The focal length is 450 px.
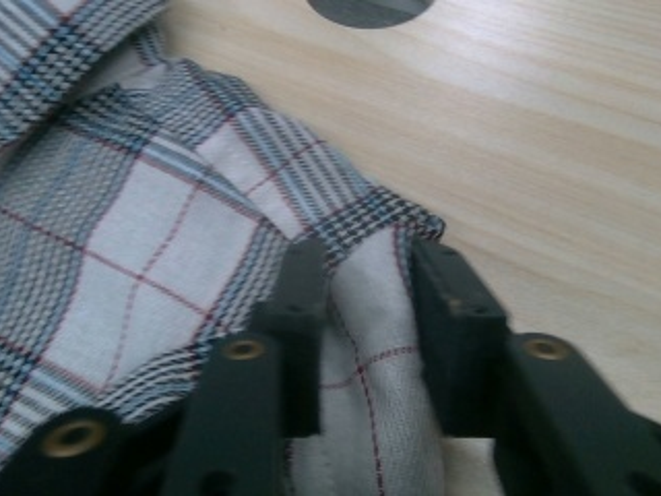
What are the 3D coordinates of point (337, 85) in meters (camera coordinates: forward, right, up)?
(0.144, 0.002, 0.052)

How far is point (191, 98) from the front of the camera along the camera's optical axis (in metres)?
0.119

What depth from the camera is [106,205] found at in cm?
10.1

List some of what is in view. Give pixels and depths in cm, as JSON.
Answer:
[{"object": "shirt", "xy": [98, 230], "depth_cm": 9.9}]

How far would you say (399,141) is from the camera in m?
0.134

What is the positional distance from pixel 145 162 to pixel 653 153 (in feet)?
0.452

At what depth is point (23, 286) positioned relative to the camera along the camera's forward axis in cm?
9.5

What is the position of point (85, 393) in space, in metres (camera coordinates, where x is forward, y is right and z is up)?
(0.087, -0.048, -0.028)

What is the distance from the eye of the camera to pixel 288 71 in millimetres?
147

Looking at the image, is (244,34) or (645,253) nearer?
(645,253)

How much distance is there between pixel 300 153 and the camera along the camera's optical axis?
0.341 ft

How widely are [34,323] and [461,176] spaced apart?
0.365 ft

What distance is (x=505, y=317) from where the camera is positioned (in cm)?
7.0

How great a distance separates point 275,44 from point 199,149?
0.064 meters

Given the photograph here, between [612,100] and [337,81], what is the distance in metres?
0.084

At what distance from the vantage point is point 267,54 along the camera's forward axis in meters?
0.150

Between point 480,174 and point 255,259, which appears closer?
point 255,259
